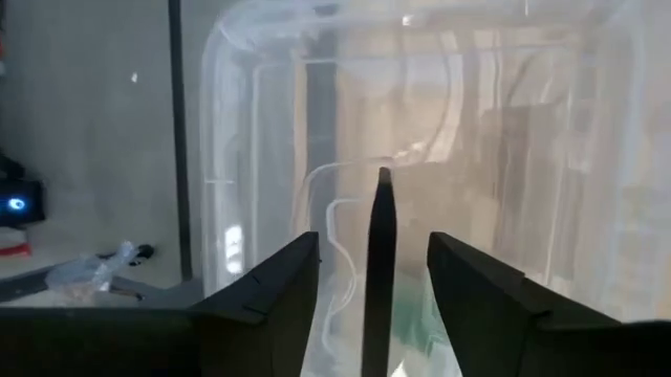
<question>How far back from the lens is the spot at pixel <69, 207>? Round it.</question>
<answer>That's 190 centimetres.</answer>
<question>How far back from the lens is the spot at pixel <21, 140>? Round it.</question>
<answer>That's 202 centimetres.</answer>
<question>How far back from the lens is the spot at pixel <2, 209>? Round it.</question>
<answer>That's 185 centimetres.</answer>
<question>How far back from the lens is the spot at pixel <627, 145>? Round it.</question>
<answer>That's 23 centimetres.</answer>
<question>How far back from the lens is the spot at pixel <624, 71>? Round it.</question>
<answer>That's 22 centimetres.</answer>
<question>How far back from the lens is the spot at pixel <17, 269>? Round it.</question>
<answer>That's 221 centimetres.</answer>
